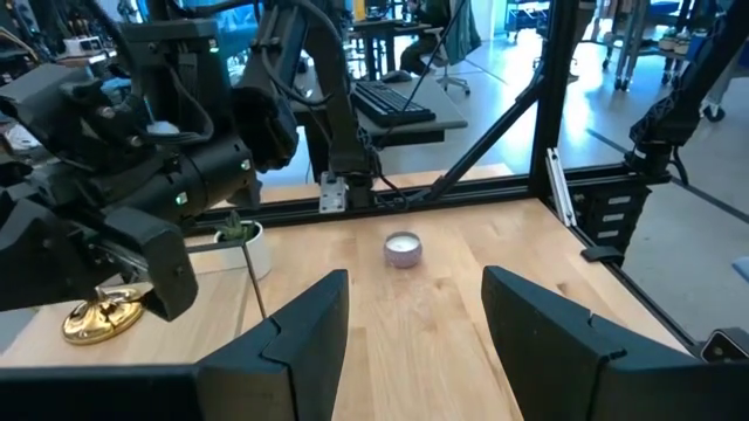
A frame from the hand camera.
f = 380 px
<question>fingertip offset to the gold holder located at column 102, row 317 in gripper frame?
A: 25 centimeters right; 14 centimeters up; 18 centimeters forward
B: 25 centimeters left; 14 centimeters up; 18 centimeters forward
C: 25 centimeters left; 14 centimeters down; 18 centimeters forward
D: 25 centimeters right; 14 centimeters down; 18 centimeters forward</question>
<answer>C</answer>
